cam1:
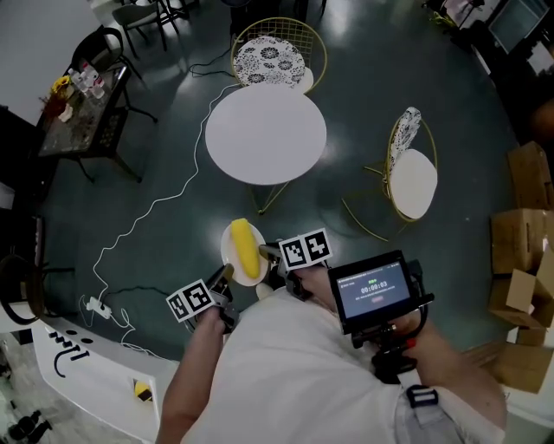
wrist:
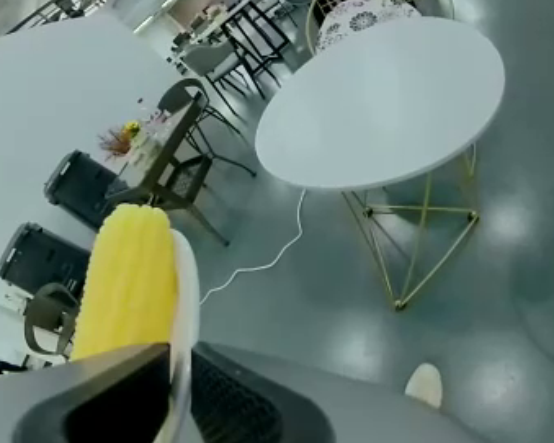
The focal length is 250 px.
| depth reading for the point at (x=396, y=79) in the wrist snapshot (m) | 0.43 |
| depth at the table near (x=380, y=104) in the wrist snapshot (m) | 0.42 |
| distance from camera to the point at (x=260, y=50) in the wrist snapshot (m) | 2.95 |
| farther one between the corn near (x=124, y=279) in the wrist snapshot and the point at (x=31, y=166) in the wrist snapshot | point at (x=31, y=166) in the wrist snapshot |
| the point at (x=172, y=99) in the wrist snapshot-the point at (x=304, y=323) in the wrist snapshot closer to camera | point at (x=304, y=323) in the wrist snapshot |
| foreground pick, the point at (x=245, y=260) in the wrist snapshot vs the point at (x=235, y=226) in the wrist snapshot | point at (x=245, y=260) in the wrist snapshot |
